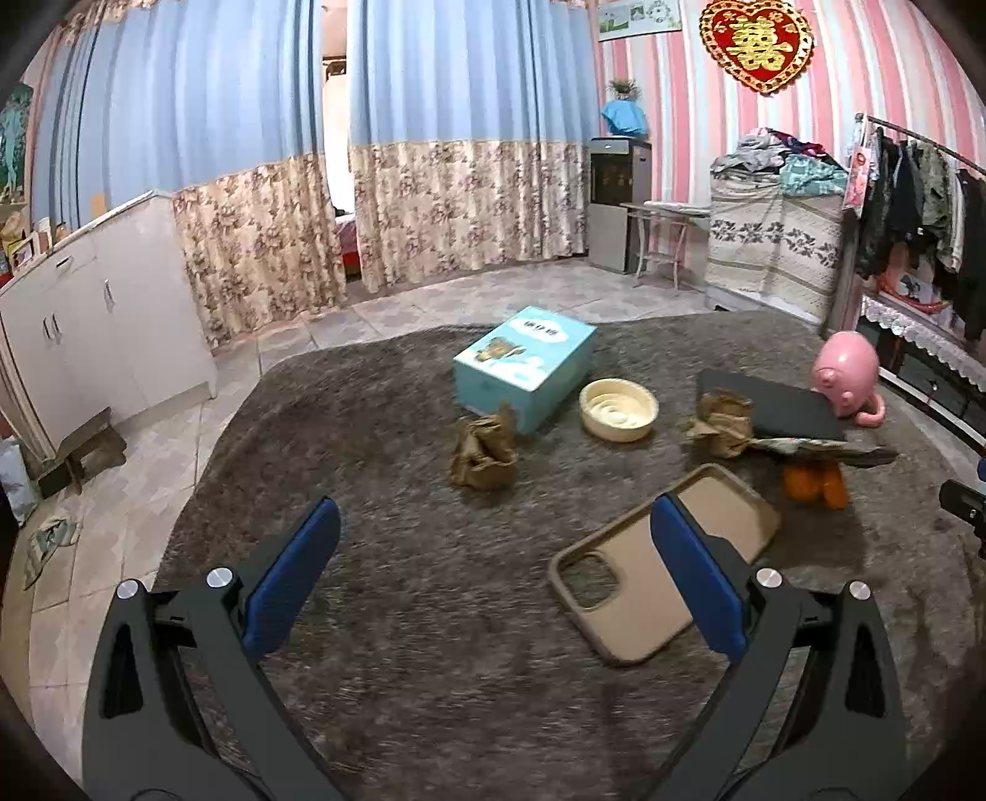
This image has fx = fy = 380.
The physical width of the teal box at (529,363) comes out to 8.0 centimetres.
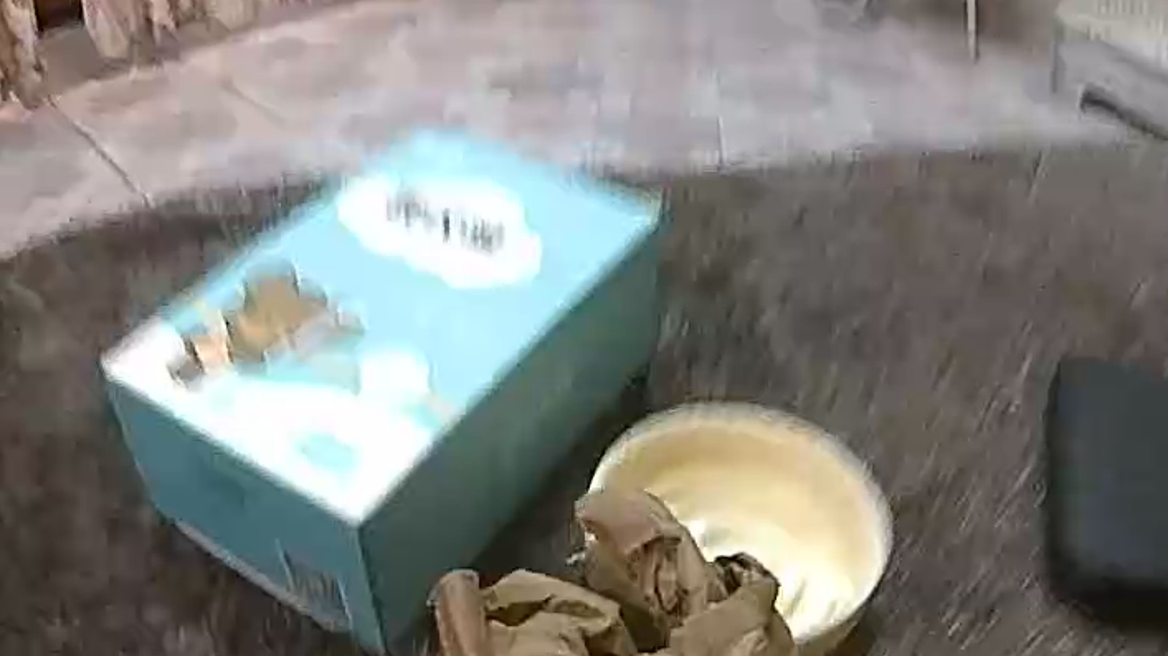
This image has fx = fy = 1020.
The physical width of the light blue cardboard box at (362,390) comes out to 8.1 centimetres.
